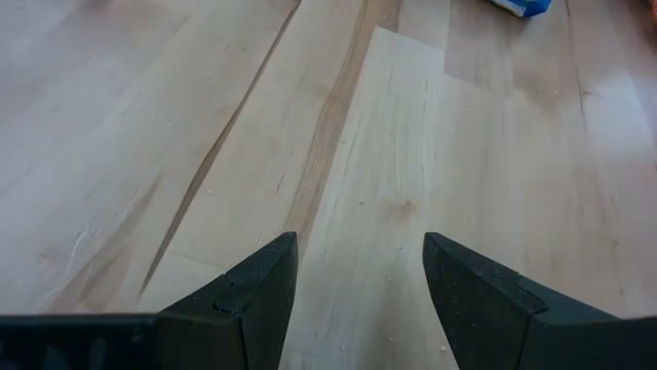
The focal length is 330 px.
Operator: Would you say the surface at (574, 121) is behind the surface at (370, 106), depth-wise, from the camera's view? (Y/N)
Robot: Y.
Operator: I want to know how far the surface at (436, 339) is from the camera.
Robot: About 11.3 cm.
Operator: How far away from the viewer does the surface at (261, 188) sit?
Robot: About 12.5 cm.
Operator: Is the distance from the camera to the surface at (520, 93) greater than the distance to the surface at (196, 65)? (Y/N)
Robot: Y.
Operator: Let me check the distance from the surface at (520, 93) to the surface at (204, 335).
Robot: About 20.5 cm.
Operator: Please determine how far apart the surface at (574, 121) and the surface at (261, 188) are.
Robot: About 17.9 cm.
Operator: I need the actual distance from the surface at (196, 65) to the surface at (370, 106), not the on-screen one.
Robot: About 8.1 cm.
